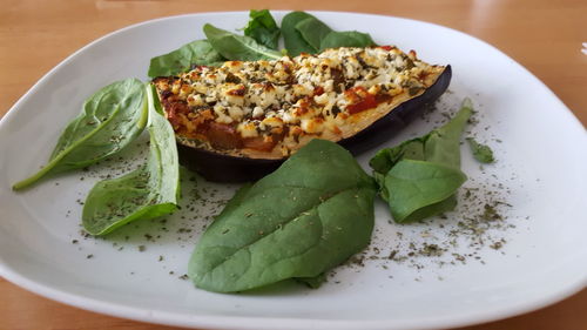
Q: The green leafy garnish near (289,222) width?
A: Somewhere near 1.9 inches.
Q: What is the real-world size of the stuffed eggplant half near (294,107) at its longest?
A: 5.4 inches, roughly.
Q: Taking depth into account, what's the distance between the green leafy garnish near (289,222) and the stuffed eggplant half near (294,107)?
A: 2.9 inches
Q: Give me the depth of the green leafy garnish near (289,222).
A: Close to 14.5 inches.
